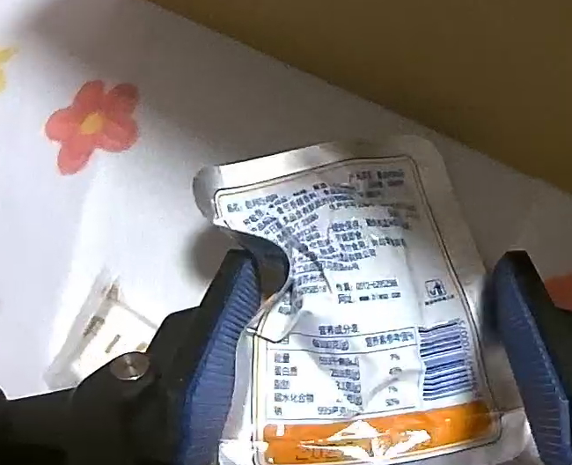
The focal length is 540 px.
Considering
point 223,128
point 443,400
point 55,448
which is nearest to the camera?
point 55,448

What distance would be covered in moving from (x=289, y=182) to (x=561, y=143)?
6.4cm

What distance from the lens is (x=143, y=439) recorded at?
0.075 meters

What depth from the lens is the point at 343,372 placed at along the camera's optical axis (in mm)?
108

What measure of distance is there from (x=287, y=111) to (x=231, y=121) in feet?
0.054

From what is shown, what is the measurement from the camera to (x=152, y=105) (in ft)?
0.529

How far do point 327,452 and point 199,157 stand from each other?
8.6 centimetres

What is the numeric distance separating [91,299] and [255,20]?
92mm

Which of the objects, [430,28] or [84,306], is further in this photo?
[84,306]

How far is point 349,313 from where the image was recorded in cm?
11.1

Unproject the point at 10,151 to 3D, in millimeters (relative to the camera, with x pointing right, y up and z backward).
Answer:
(-92, 22, -162)

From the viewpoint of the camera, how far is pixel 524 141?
0.123 metres

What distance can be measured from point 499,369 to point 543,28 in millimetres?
72

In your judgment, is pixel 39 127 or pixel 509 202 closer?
pixel 509 202

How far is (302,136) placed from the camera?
149 mm

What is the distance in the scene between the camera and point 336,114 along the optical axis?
5.92 inches

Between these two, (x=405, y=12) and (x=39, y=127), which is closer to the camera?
(x=405, y=12)

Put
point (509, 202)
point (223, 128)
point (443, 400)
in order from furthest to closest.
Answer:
point (223, 128)
point (509, 202)
point (443, 400)

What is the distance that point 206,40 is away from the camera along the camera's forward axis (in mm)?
170

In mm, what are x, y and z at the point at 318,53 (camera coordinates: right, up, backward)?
(8, 50, -145)

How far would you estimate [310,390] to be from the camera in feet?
0.355

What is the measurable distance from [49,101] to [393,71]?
0.115 m

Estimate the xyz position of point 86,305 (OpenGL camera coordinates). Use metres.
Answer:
(-0.053, -0.021, -0.136)
